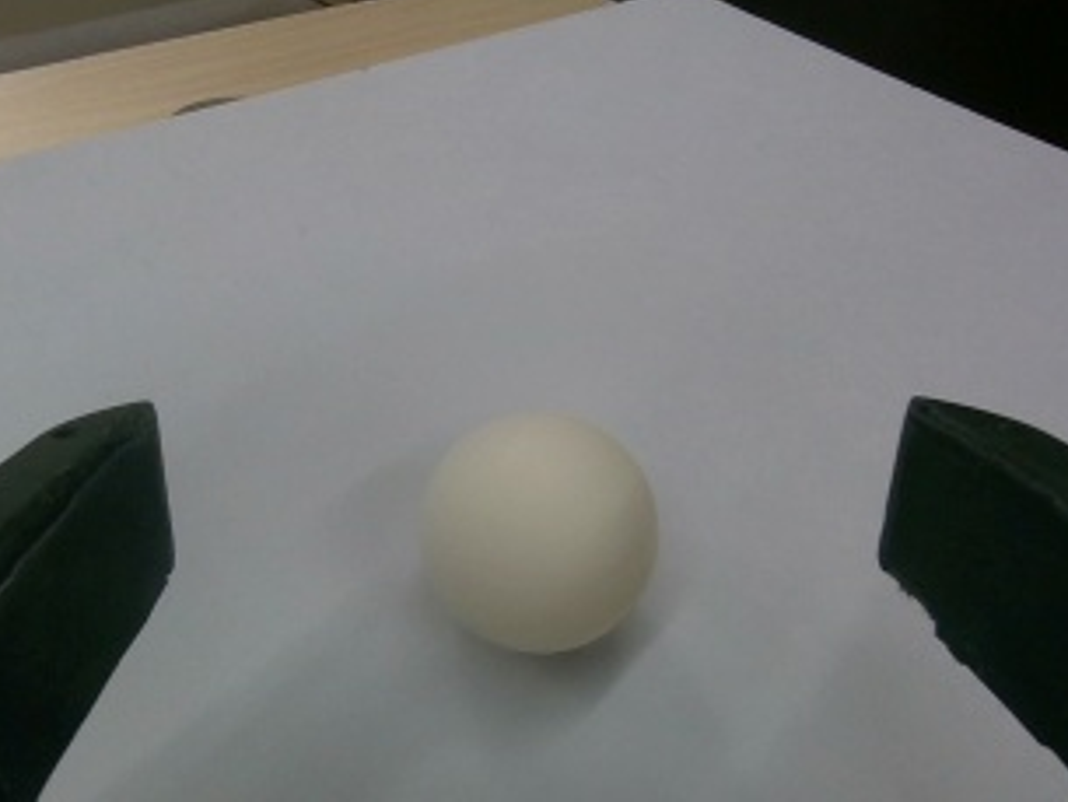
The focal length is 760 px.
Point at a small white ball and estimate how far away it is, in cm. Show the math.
Position in the image: (541, 530)
Edges: (539, 415), (539, 653)
Span in pixels = 653 - 415 = 238 px
Actual span ~ 3.7 cm
Depth = focal length * actual span / span in pixels = 760 * 3.7 / 238 = 11.8 cm
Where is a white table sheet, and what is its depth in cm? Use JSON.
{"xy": [688, 190], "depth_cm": 24.3}
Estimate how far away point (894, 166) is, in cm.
26.5
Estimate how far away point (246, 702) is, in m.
0.123
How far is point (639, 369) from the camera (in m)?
0.185
